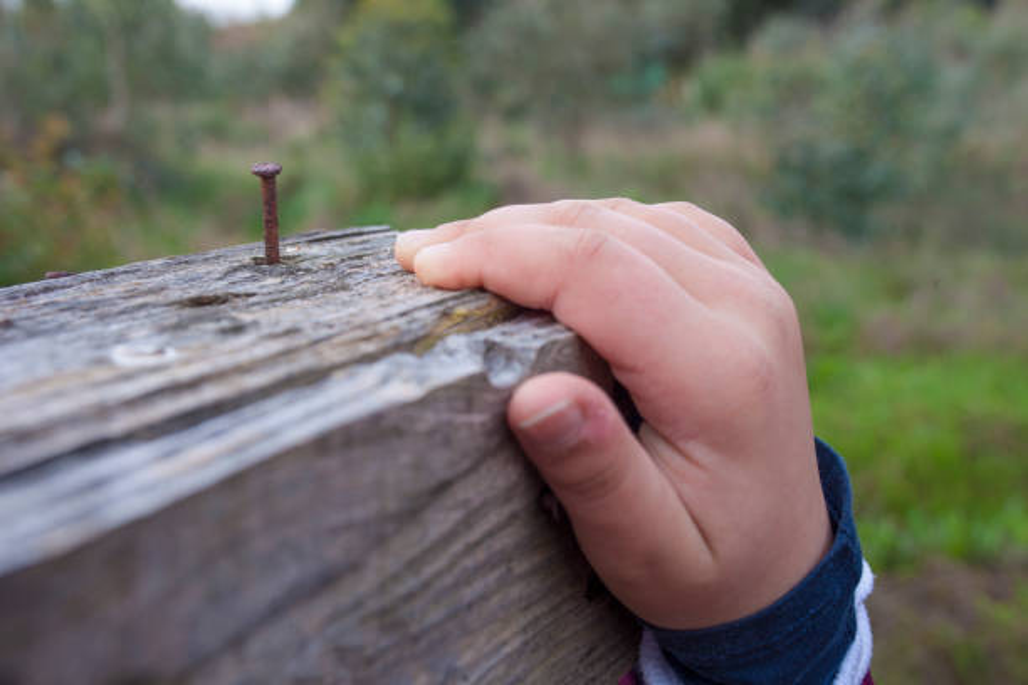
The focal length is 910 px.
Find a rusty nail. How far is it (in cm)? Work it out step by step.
Position in the image: (269, 209)
Endpoints: (266, 162), (272, 262)
Size in pixels = sqrt((272 - 266)^2 + (262 - 162)^2) = 100 px
True size: about 1.7 cm
Distance from the camera = focal length * true size / size in pixels = 910 * 1.7 / 100 = 15.5 cm
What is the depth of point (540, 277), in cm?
12.4
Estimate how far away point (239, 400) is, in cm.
9.2
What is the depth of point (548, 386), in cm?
10.6
